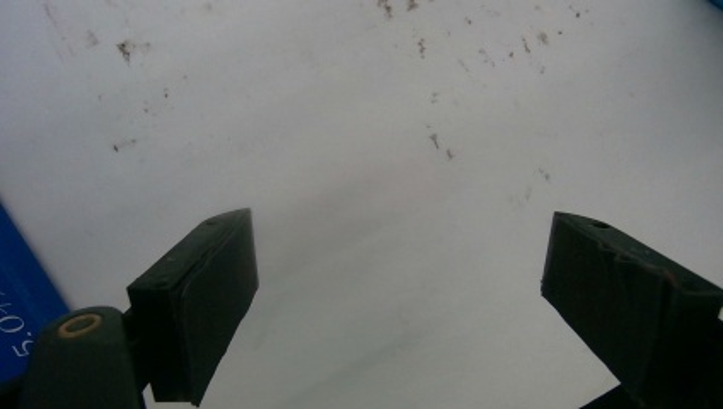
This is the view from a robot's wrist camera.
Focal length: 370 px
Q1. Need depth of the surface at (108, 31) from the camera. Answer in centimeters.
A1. The camera is 15.9 centimeters from the surface at (108, 31).

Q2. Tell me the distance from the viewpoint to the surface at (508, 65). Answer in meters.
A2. 0.183 meters, roughly.

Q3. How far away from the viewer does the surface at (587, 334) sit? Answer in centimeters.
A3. Estimated at 8.1 centimeters.

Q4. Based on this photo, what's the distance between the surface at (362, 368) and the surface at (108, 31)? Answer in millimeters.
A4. The distance is about 192 millimeters.

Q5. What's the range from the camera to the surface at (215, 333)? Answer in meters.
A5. Looks like 0.077 meters.

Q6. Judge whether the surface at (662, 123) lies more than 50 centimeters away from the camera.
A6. no

